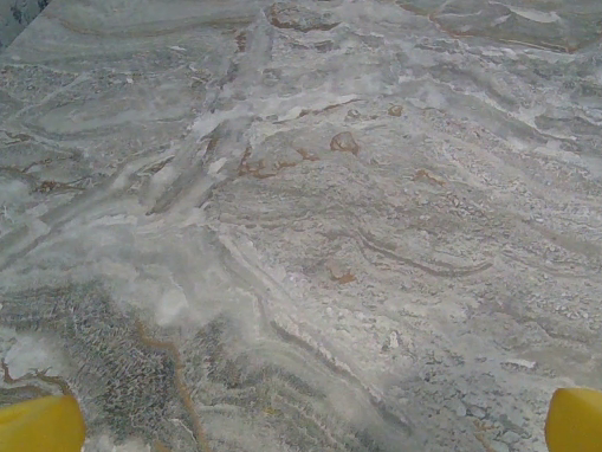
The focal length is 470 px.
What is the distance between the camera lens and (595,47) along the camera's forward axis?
25.2cm

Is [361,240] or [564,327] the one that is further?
[361,240]

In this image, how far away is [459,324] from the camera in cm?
16.0

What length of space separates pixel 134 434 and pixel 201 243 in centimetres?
7.8

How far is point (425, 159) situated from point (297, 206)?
0.206ft

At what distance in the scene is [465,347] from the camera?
15.5cm

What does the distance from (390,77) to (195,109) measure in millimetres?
107

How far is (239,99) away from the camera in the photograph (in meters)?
0.254

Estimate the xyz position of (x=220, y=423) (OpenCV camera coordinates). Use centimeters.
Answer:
(-2.6, 6.4, 14.7)

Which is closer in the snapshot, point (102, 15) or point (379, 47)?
point (379, 47)

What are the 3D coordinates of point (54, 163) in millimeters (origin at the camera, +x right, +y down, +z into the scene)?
(-125, -31, 236)

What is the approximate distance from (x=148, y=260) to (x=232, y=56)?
0.488 feet

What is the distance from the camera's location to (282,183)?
0.694 feet

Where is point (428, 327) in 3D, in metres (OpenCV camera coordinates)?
(0.045, 0.035, 0.161)

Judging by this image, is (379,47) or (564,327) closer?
(564,327)

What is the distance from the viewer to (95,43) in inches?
12.12

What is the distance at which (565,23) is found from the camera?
0.270 meters

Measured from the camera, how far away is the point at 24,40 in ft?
1.048

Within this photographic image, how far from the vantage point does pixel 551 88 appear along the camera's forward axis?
0.770 ft

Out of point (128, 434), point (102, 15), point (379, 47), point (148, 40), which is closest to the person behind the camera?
point (128, 434)

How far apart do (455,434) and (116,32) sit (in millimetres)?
312

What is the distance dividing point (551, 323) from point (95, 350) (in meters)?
0.162

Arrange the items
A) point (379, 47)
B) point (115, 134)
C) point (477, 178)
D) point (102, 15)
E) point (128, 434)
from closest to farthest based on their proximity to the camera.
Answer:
point (128, 434) < point (477, 178) < point (115, 134) < point (379, 47) < point (102, 15)
